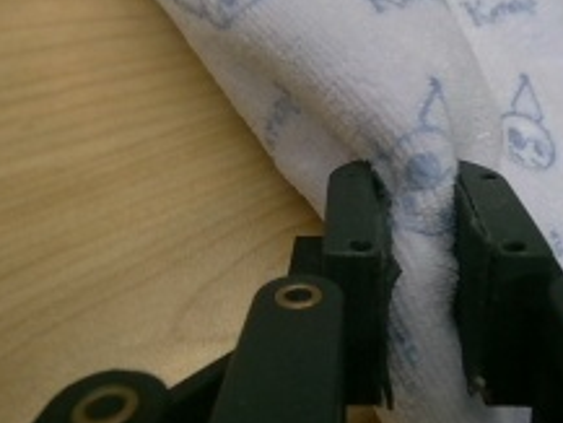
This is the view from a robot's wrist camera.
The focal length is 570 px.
which farther point 211,40 or point 351,271 ... point 211,40
point 470,416 depth from viewpoint (cm) ... 8.6
which nearer point 556,27 or point 32,110 ... point 32,110
estimated depth of point 214,53 (cm) ... 11.8
point 167,175 depth from viewpoint (cm) ... 13.4
line length point 351,271 to point 470,416 (cm) ... 3.2
distance between point 214,53 and point 32,110 (cm) ... 4.8
